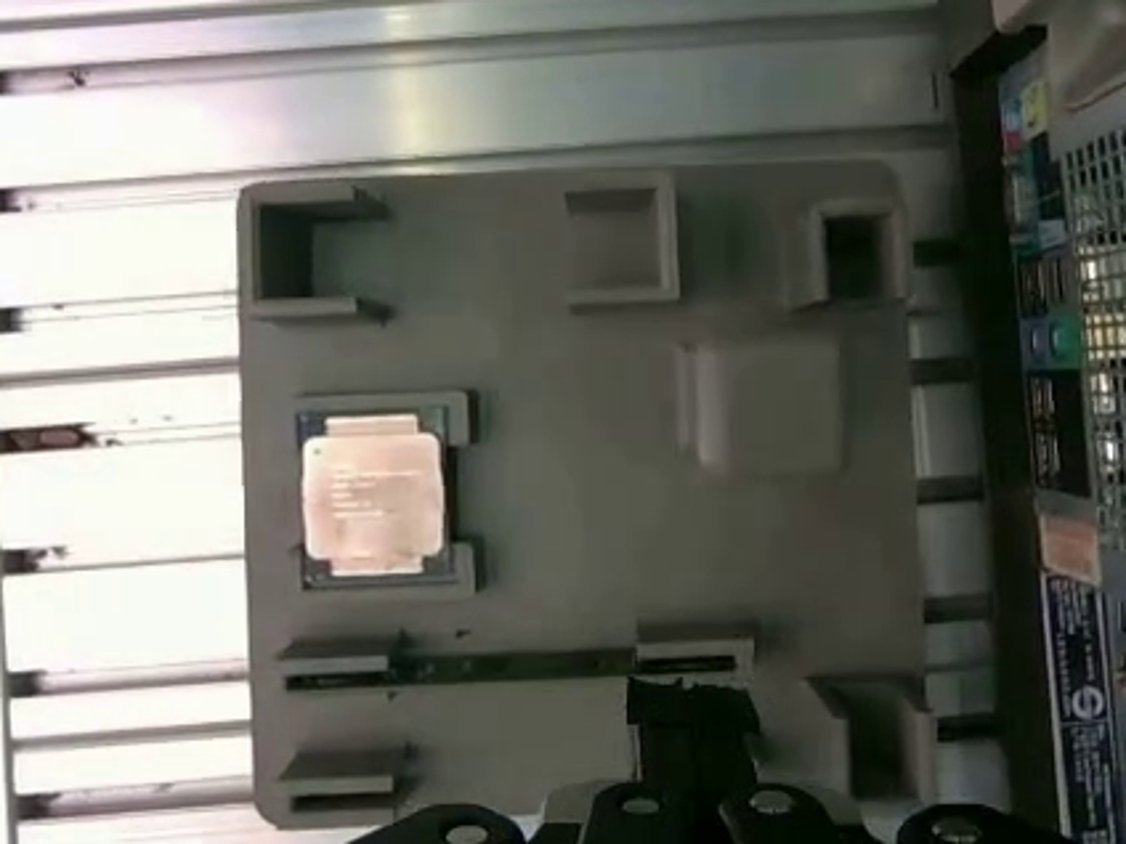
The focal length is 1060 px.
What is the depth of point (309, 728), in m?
0.335
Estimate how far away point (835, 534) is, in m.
0.343
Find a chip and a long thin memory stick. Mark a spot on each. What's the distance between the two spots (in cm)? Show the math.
Chip: pixel (367, 487), depth ≈ 32.4 cm
Long thin memory stick: pixel (497, 662), depth ≈ 33.5 cm
Offset across the image ≈ 6.9 cm
Depth offset = 33.5 - 32.4 = 1.1 cm
Total distance = √(offset across the image² + depth offset²) = √(6.9² + 1.1²) = 7.0 cm
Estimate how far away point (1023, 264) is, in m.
0.328
